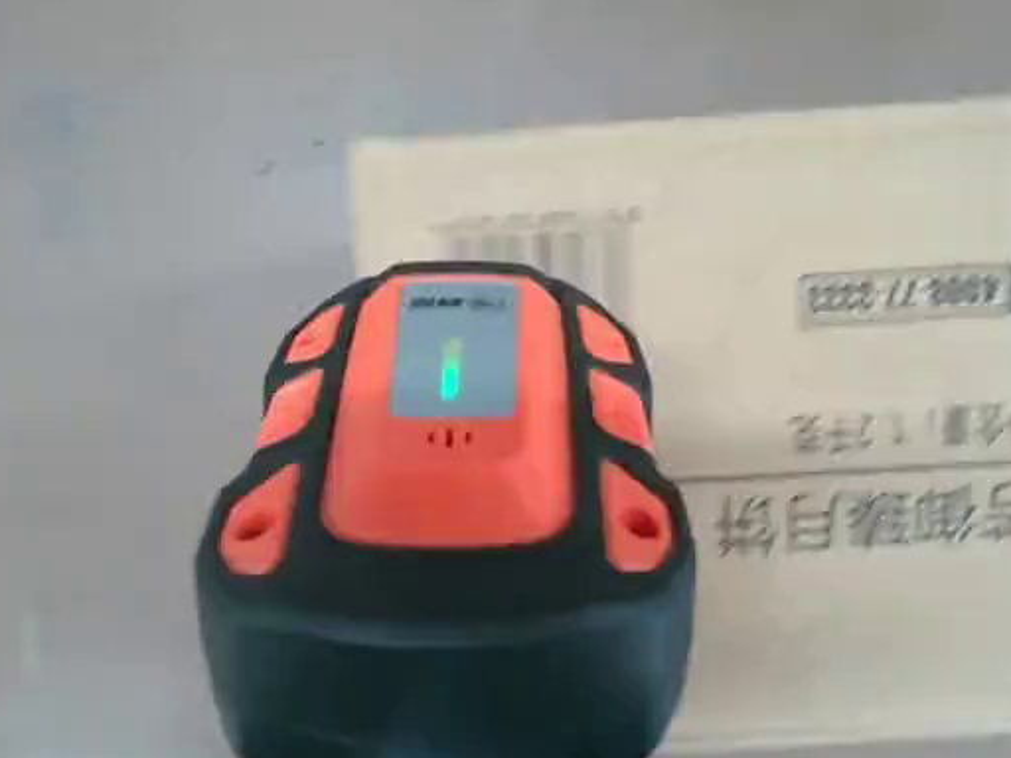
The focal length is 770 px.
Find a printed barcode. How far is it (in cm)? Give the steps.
Pixel: (581, 247)
Edges: (441, 243), (630, 262)
Span in the image = √((630 − 441)² + (262 − 243)²) = 190 px
Physical span ≈ 5.5 cm
Distance = focal length × physical span / span in the image = 770 × 5.5 / 190 = 22.3 cm
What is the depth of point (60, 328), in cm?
46.3
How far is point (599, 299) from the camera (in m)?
0.225
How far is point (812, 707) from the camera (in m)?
0.250
